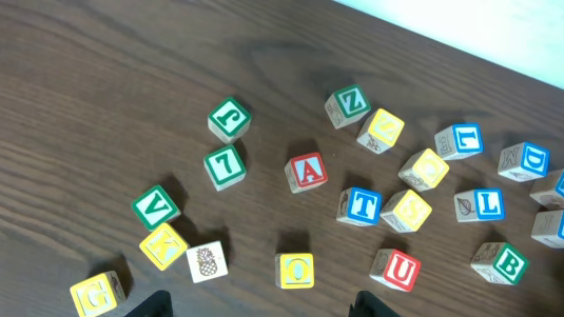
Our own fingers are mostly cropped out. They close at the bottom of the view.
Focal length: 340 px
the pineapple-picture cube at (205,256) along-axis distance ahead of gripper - 168 mm
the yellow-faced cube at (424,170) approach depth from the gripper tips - 238 mm
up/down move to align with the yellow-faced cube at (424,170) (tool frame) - down 57 mm
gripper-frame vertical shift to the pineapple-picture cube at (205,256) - down 109 mm
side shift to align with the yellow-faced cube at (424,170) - right 161 mm
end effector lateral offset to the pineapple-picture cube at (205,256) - left 46 mm
